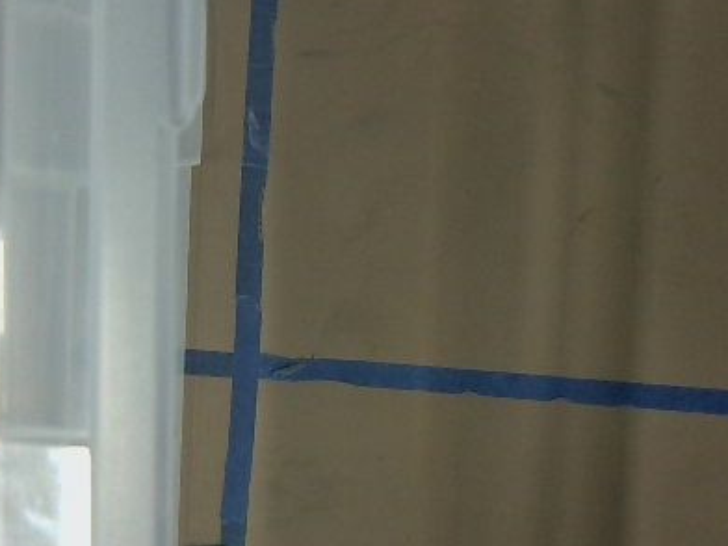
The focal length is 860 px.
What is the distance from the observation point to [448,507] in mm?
337

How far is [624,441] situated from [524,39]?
0.157 meters

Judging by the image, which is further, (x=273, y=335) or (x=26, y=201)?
(x=273, y=335)

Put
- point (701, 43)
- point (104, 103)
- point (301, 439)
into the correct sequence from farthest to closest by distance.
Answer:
point (301, 439), point (701, 43), point (104, 103)

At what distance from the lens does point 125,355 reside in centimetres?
18.2

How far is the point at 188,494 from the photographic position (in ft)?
1.132

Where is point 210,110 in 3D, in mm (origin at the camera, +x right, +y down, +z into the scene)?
(-57, -61, 327)

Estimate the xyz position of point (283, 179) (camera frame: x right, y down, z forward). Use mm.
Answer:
(-30, -35, 328)

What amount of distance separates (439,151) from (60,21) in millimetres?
173

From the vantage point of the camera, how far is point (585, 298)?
1.061 feet

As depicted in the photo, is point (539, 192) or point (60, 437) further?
point (539, 192)

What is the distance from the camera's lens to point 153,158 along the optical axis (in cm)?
17.4

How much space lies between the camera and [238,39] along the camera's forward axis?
1.059ft

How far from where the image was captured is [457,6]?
315 millimetres

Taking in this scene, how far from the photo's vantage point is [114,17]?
168 mm

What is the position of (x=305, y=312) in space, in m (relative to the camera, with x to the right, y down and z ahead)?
(-0.022, 0.015, 0.333)

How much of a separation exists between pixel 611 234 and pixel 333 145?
110 millimetres

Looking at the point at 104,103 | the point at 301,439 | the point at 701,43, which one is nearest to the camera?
the point at 104,103

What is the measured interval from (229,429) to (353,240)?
0.088m

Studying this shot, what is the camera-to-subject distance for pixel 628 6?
309mm

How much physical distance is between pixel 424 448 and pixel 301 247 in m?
0.091

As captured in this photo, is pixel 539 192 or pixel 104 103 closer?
pixel 104 103
